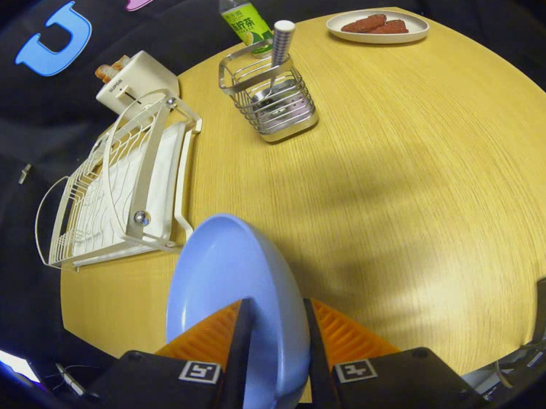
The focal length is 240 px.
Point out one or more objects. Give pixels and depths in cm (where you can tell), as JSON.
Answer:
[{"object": "light blue plate", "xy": [234, 286]}, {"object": "wooden table", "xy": [425, 177], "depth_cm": 17.4}, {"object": "spoon", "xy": [279, 50], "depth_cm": 14.2}, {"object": "empty dish rack", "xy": [121, 185], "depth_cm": 38.1}, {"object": "wire basket", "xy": [270, 101]}]

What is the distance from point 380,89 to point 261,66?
24.0 centimetres

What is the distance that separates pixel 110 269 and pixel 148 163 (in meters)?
0.254

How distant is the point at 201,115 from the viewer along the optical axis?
0.378 m

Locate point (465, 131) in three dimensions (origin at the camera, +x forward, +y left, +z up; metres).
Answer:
(0.167, -0.190, 0.085)

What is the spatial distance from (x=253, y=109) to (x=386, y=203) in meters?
0.159

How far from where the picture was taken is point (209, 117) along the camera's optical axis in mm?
364

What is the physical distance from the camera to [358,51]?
0.927 feet

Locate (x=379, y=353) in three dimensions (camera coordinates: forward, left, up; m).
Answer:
(0.072, -0.043, -0.071)

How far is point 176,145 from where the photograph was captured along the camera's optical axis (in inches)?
12.76

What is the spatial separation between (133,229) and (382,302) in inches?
8.84

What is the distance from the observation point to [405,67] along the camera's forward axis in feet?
0.758

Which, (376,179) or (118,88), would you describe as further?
(118,88)

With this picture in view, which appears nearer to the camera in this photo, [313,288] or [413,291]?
[413,291]

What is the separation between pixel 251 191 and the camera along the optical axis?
25.5cm

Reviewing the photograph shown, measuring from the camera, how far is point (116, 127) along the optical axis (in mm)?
195

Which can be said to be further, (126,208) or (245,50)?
(126,208)

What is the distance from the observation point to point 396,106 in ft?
0.703
